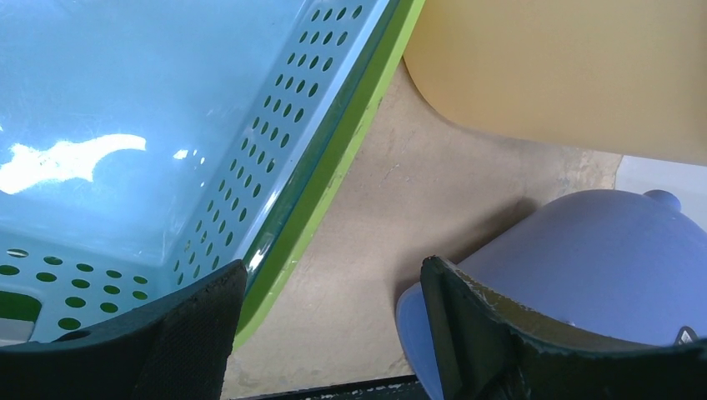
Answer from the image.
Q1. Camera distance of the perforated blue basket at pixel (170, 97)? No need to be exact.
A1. 21 cm.

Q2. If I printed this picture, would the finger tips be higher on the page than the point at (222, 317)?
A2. Yes.

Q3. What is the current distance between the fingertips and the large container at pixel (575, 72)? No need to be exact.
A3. 16 cm.

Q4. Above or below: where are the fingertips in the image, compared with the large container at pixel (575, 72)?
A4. Below.

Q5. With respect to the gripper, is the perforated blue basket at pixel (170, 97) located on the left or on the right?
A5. Left.

